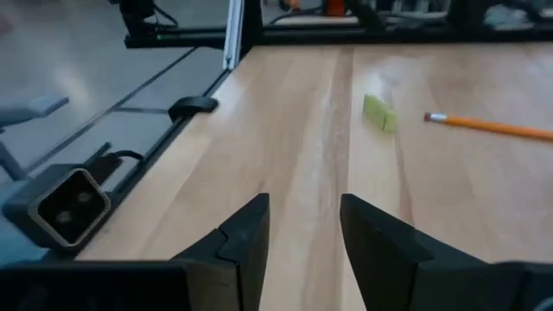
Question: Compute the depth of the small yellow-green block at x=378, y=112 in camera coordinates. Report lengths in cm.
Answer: 28.5 centimetres

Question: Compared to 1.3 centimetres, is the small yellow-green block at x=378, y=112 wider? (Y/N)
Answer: Y

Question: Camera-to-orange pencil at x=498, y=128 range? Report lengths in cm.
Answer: 26.3 centimetres

